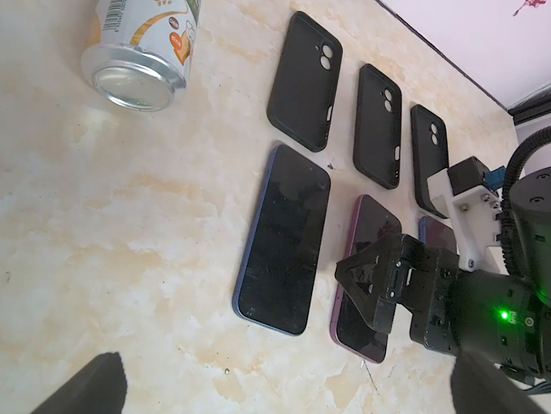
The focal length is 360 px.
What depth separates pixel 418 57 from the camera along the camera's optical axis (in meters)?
0.563

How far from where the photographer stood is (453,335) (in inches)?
10.26

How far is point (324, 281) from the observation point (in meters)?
0.342

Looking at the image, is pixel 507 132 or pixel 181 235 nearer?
pixel 181 235

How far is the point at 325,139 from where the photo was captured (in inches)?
14.79

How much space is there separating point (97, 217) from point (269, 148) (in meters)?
0.158

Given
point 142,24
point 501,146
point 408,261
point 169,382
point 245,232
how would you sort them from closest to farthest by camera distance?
point 142,24 < point 169,382 < point 408,261 < point 245,232 < point 501,146

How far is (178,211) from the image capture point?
27.0cm

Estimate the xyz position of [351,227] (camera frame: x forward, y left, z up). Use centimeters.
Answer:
(37.6, -8.0, -1.9)

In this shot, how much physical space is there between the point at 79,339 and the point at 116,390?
147 millimetres

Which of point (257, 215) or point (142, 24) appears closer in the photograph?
point (142, 24)

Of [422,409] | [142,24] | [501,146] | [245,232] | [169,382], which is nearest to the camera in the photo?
[142,24]

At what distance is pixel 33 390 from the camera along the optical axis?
0.204m

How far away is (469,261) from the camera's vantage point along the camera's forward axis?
10.71 inches

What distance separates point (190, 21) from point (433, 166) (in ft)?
1.305

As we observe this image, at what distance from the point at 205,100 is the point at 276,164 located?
81mm

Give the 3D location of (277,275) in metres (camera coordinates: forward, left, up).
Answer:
(0.303, -0.002, -0.051)

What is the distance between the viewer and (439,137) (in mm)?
535

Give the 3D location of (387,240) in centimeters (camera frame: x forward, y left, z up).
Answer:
(27.2, -8.5, -2.3)

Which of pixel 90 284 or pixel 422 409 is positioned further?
pixel 422 409

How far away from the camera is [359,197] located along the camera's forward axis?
0.391 meters

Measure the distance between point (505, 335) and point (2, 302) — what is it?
29.2cm

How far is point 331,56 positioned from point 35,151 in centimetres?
32.2
